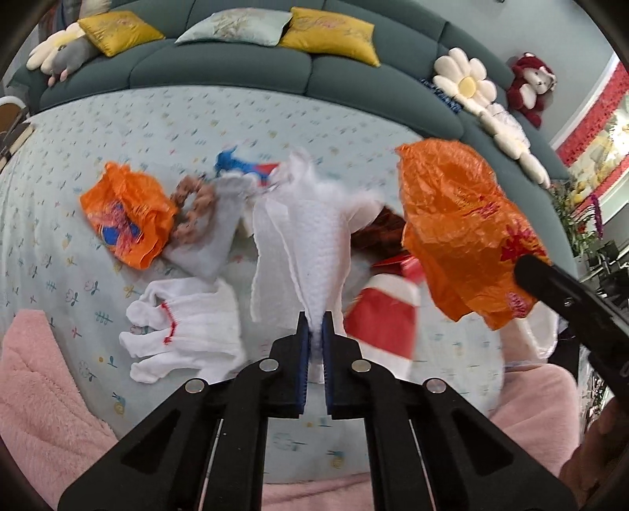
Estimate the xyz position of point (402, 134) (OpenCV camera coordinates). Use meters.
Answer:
(0.186, -0.260, 0.450)

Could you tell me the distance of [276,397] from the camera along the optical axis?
6.7 centimetres

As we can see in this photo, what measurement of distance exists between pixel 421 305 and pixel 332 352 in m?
0.208

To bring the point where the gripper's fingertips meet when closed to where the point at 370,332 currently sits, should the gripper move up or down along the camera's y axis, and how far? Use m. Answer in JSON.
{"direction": "down", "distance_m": 0.029}

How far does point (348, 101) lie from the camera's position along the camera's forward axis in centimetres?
72.8

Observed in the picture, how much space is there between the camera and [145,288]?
7.21 inches

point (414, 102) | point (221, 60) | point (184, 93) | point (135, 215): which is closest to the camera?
point (135, 215)

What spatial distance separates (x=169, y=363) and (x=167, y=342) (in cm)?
1.9

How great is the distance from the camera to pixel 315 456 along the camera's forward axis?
15.5 centimetres

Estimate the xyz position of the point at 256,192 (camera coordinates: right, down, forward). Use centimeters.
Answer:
(-4.9, -5.2, 19.1)

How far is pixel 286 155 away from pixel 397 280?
0.223m

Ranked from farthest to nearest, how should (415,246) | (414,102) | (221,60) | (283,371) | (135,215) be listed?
(414,102) > (221,60) > (135,215) > (415,246) > (283,371)

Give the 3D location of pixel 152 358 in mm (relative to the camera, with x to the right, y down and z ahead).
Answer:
(-132, 84, 151)

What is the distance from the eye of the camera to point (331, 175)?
31.7 cm

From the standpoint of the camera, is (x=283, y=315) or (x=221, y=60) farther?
(x=221, y=60)

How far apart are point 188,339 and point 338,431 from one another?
149 mm

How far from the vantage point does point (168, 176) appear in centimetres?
24.7

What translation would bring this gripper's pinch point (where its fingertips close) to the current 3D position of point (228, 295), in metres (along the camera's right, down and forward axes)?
(-0.076, 0.000, 0.070)

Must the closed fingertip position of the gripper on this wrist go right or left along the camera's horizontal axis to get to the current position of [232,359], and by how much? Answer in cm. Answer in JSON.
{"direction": "left", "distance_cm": 6.9}

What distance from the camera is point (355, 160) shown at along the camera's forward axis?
349mm

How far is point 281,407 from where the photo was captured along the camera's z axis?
6.5cm

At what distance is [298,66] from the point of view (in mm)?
665

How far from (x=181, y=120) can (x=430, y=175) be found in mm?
374

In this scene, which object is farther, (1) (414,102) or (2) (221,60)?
(1) (414,102)

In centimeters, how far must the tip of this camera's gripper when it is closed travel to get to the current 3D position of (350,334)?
7.0

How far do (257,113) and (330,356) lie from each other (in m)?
0.403

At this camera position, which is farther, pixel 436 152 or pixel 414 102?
pixel 414 102
